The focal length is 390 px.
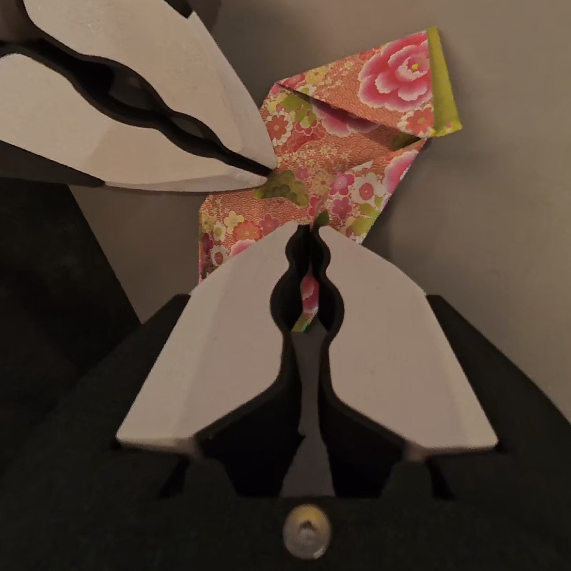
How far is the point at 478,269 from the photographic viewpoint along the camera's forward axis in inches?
4.84

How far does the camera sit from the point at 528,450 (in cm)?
6.2

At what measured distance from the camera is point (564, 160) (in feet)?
0.347

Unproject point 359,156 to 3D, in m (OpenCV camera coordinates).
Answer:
(0.027, -0.047, 0.135)

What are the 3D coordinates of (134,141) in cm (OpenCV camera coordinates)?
(-4.7, -4.6, 12.4)

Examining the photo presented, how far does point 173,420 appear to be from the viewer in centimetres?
6.9

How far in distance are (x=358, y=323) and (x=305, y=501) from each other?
0.131ft

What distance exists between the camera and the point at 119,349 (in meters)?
0.082

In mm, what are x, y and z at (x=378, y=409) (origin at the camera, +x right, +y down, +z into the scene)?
(17, 21, 69)

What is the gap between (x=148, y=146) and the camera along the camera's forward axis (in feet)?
0.413

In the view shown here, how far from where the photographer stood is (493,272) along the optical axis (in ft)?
0.398

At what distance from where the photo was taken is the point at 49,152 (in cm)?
12.2

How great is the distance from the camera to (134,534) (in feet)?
0.171
